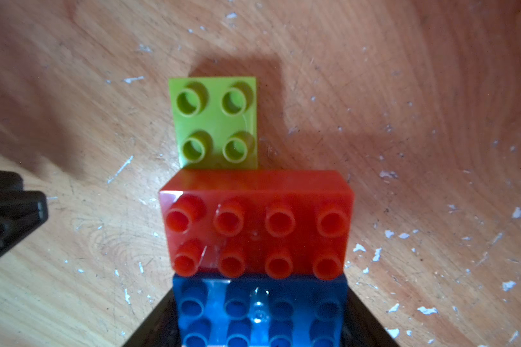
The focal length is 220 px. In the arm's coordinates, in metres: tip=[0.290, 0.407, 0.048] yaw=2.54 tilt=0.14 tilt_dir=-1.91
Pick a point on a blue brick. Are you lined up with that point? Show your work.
Blue brick: at (249, 311)
Spot straight below the gripper: (262, 295)
Gap right in the picture ≈ -0.004 m
Gap up in the picture ≈ 0.006 m (measured in the arm's xy plane; from this camera angle, the point appears below the landing spot)
Picture right, in the arm's axes = (cos(yaw), sin(yaw)) = (cos(2.54), sin(2.54)) = (-0.824, 0.566)
Picture up, in the arm's axes = (-sin(yaw), cos(yaw)) = (-0.566, -0.824)
Move = gap right × picture right + gap up × picture up = -0.004 × (-0.824, 0.566) + 0.006 × (-0.566, -0.824) = (0.000, -0.007) m
Target = tip + move = (0.290, 0.407) + (0.000, -0.007) = (0.290, 0.400) m
Distance to move = √(0.000² + (-0.007)²) = 0.007 m
Lined up (within 0.02 m)? 0.007 < 0.02, so yes
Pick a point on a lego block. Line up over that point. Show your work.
Lego block: at (212, 103)
Spot straight below the gripper: (262, 295)
Gap right in the picture ≈ -0.019 m
Gap up in the picture ≈ 0.075 m
Picture right, in the arm's axes = (cos(yaw), sin(yaw)) = (cos(2.54), sin(2.54)) = (-0.824, 0.566)
Picture up, in the arm's axes = (-sin(yaw), cos(yaw)) = (-0.566, -0.824)
Move = gap right × picture right + gap up × picture up = -0.019 × (-0.824, 0.566) + 0.075 × (-0.566, -0.824) = (-0.027, -0.073) m
Target = tip + move = (0.290, 0.407) + (-0.027, -0.073) = (0.263, 0.334) m
Distance to move = √((-0.027)² + (-0.073)²) = 0.078 m
Lined up before the move (within 0.02 m)? 0.078 ≥ 0.02, so no
